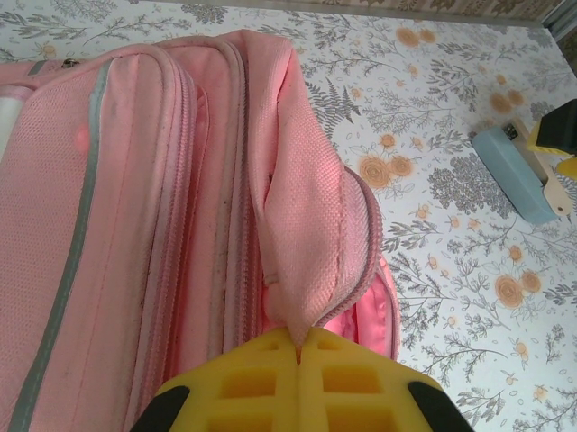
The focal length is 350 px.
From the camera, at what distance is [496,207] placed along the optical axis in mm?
472

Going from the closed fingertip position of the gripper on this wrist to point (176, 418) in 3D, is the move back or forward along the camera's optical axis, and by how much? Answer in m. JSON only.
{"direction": "back", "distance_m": 0.038}

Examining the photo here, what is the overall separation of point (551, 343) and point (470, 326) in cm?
11.3

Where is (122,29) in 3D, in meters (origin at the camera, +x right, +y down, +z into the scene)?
(-0.205, -0.227, 0.420)

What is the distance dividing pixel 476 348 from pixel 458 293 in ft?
0.202

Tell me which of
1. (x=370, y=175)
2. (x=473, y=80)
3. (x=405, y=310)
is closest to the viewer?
(x=405, y=310)

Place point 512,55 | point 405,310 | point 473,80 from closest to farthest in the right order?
point 405,310, point 473,80, point 512,55

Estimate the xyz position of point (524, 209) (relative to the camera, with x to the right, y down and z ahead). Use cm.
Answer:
(31.5, -1.0, 47.1)

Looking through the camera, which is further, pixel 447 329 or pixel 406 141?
pixel 406 141

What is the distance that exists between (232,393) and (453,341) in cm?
38.0

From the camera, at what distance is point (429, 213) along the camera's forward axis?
1.440 feet

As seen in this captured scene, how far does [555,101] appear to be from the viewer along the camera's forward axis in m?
0.595

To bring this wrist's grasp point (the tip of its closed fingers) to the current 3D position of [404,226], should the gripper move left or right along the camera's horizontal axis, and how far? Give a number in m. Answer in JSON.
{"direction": "right", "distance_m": 0.134}

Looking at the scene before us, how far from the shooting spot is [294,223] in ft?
0.347

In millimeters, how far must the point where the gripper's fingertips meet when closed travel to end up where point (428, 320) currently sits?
339

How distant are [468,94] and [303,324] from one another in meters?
0.571

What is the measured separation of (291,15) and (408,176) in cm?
28.7

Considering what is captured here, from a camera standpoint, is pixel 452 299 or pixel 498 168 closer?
pixel 452 299

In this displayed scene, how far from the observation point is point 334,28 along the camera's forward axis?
516 millimetres

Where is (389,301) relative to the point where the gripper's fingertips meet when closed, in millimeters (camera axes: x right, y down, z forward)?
(79, 35, 193)

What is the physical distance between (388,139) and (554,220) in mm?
268

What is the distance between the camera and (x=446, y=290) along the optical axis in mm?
406

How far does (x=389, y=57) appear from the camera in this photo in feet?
1.720

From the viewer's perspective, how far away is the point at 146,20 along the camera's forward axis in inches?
17.06

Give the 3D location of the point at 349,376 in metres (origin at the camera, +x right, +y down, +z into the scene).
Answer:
(0.012, 0.033, 0.072)

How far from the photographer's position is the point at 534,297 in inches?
17.13

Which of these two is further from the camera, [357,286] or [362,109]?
[362,109]
